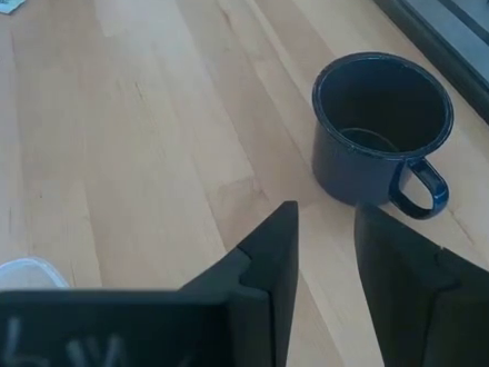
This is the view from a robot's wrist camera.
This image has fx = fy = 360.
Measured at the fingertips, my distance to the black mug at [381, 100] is 230 millimeters.
